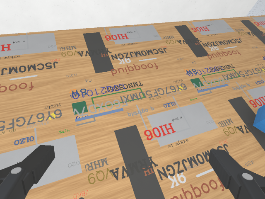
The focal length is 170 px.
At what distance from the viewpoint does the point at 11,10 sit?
1.235 ft

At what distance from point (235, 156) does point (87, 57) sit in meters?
0.293

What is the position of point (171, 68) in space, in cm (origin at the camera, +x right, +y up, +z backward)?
(7.6, 6.0, -34.0)

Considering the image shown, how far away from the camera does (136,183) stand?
0.218 metres

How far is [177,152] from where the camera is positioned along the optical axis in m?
0.249

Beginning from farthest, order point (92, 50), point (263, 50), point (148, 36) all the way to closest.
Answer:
1. point (263, 50)
2. point (148, 36)
3. point (92, 50)

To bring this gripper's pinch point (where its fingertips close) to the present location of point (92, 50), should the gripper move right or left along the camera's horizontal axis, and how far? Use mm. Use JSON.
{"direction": "left", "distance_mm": 75}

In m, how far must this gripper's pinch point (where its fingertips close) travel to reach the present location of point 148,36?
0.318

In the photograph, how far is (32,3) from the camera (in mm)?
380

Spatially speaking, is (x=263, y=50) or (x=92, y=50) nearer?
(x=92, y=50)

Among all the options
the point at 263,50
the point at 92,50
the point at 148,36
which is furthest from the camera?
the point at 263,50

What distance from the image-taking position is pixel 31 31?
16.89 inches

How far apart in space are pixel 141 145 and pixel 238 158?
0.484ft

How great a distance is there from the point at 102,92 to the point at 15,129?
0.130 meters

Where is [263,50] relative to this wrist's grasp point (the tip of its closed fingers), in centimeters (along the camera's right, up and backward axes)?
(32.2, 15.8, -31.2)

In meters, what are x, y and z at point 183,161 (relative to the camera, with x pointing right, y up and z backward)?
(0.071, -0.086, -0.244)

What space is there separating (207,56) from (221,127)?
0.559ft

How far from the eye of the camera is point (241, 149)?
269mm

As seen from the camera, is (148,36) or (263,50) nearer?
(148,36)

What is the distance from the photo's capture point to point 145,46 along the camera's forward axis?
36.2 cm

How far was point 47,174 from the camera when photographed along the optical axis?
20.6 cm

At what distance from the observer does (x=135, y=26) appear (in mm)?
393

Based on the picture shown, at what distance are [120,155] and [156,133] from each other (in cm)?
6.3

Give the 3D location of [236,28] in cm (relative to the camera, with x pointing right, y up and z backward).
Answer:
(27.5, 18.7, -46.3)

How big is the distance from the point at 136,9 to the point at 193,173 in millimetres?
431
